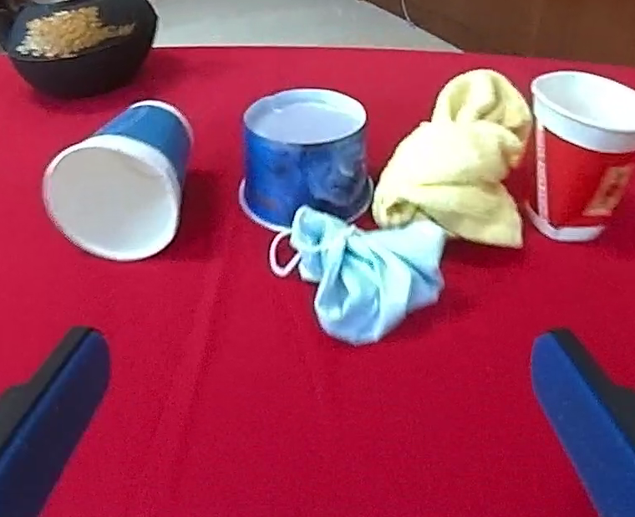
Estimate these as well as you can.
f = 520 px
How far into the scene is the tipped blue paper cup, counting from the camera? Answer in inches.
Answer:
Looks like 9.4 inches.
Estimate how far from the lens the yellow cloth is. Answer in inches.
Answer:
9.6 inches from the camera.
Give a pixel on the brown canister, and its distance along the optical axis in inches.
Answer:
I don't see the brown canister anywhere in the frame.
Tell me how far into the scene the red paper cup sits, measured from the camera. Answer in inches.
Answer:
The camera is 9.0 inches from the red paper cup.
